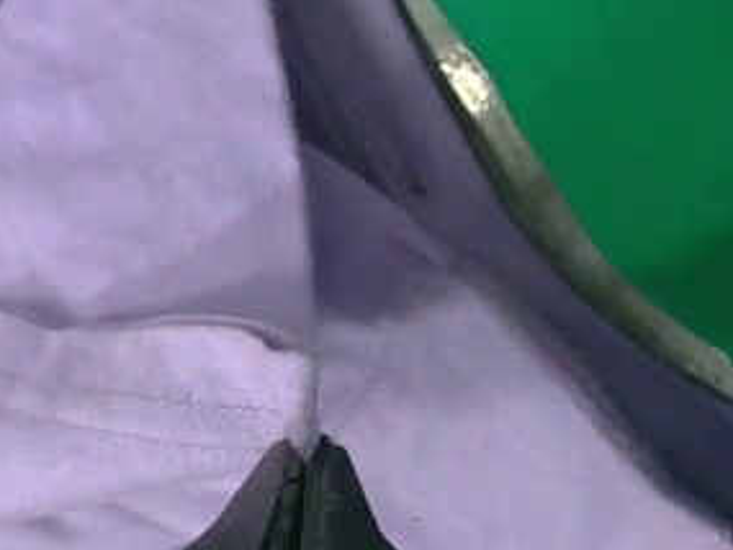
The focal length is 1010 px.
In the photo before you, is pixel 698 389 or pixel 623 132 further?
pixel 698 389

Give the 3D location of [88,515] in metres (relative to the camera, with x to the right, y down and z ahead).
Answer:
(-0.073, 0.063, 0.260)

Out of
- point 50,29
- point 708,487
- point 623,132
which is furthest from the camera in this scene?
point 50,29

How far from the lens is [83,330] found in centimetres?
22.7

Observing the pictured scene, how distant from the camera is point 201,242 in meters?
0.213

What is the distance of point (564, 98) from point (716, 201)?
0.024m

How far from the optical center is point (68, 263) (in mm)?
229

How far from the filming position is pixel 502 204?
20.5 cm

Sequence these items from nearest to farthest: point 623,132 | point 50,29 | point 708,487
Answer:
point 623,132, point 708,487, point 50,29

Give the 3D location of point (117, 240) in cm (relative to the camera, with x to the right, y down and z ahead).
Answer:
(-5.5, -0.7, 22.2)

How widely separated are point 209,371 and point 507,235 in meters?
0.068

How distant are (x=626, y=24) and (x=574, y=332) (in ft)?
0.273

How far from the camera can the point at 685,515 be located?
0.626ft

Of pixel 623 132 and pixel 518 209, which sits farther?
pixel 518 209

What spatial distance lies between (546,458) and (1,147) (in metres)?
0.141

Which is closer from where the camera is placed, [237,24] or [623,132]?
[623,132]

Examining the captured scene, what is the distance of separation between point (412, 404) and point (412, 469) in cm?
1.6

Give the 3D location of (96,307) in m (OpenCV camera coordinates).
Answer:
(-0.061, 0.007, 0.228)

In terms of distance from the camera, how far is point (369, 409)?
0.218 metres

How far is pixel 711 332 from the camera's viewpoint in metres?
0.148

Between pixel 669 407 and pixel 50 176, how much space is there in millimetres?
142

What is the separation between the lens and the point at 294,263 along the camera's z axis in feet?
0.666

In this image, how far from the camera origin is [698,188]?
0.133 metres
